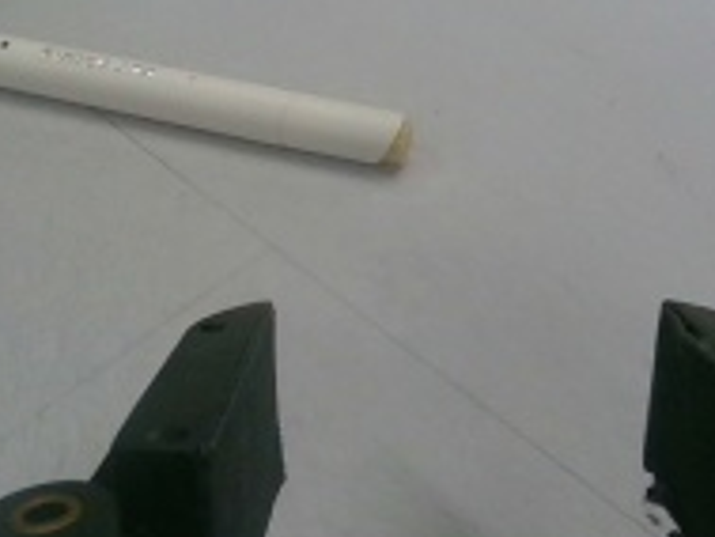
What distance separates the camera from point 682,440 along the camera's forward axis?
9.2 centimetres

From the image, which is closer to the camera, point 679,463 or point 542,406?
point 679,463

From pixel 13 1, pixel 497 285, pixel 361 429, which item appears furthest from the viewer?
pixel 13 1

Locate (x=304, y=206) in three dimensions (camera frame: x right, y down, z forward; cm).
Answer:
(-1.2, -1.4, 18.5)

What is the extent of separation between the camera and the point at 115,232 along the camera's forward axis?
0.178 metres

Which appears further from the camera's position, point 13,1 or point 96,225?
point 13,1

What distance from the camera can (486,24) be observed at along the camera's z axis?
0.235 meters

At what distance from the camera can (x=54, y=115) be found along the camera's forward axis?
0.666 ft

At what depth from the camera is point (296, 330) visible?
0.162 metres

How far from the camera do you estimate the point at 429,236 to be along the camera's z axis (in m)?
0.180

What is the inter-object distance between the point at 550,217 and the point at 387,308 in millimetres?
46

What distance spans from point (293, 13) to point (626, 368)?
13.8 cm

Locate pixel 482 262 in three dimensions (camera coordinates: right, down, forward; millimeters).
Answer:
(27, -1, 176)

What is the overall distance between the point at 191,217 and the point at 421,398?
0.066 meters

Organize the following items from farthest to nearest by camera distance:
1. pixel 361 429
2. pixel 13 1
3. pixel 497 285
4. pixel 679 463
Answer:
pixel 13 1, pixel 497 285, pixel 361 429, pixel 679 463

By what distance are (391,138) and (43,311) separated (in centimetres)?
8.2

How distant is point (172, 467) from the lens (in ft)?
0.227

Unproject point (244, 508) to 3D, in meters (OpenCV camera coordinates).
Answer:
(-0.011, 0.024, 0.082)

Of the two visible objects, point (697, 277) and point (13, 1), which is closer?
point (697, 277)

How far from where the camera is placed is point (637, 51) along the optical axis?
0.230 meters

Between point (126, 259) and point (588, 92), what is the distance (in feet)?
0.409

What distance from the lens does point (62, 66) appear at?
0.198m
